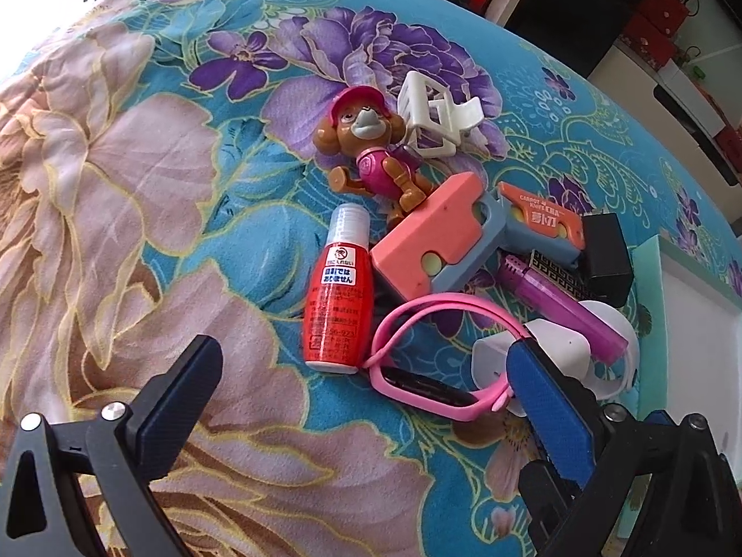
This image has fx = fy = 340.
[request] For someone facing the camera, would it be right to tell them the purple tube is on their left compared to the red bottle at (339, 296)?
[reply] Yes.
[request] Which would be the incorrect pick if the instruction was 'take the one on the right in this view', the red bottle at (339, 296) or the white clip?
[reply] The red bottle.
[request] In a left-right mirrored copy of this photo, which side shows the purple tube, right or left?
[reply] Left.
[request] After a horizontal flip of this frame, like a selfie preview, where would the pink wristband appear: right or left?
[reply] Left.
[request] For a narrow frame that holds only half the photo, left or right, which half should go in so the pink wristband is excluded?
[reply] Left.
